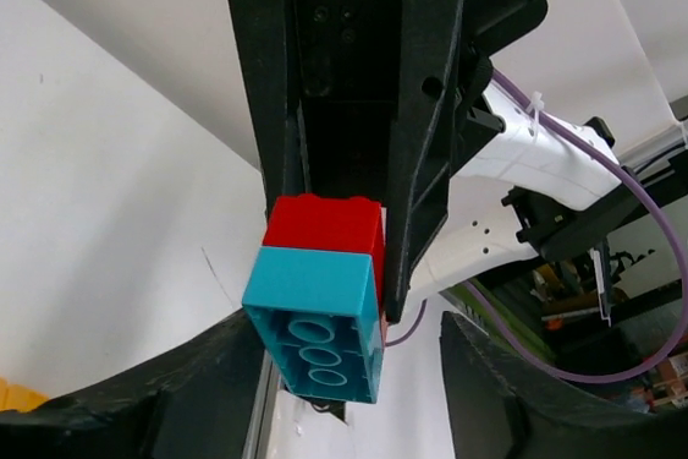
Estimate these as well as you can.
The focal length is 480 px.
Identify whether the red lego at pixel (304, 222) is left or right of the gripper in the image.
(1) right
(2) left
2
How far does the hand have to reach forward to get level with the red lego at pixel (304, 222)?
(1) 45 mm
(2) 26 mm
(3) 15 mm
3
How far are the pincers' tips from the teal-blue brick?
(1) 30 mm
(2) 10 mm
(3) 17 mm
1
